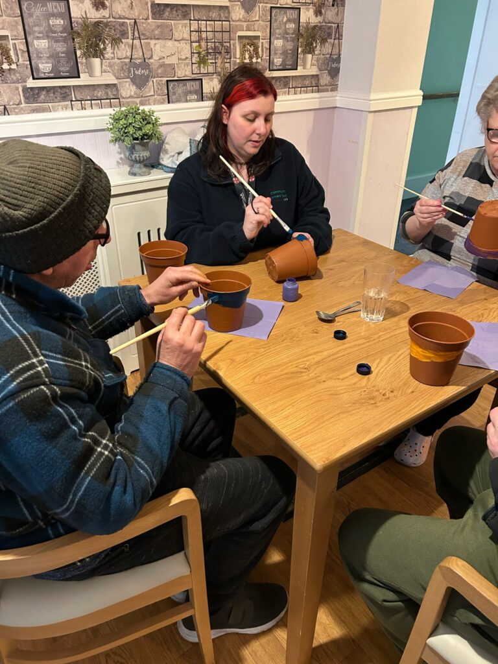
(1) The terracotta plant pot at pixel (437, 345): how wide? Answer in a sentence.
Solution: The physical width of the terracotta plant pot at pixel (437, 345) comes out to 0.15 m.
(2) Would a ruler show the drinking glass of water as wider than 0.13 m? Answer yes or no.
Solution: no
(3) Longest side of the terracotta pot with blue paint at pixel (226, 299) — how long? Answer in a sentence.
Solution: Measured along its longest side, the terracotta pot with blue paint at pixel (226, 299) is about 0.14 m.
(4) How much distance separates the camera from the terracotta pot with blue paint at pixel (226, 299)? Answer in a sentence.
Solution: The distance from the camera to the terracotta pot with blue paint at pixel (226, 299) is 1.49 m.
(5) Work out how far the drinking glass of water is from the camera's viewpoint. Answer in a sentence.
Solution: The camera's distance to the drinking glass of water comes out to 1.63 m.
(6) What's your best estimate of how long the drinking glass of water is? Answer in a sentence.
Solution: The physical length of the drinking glass of water comes to roughly 0.14 m.
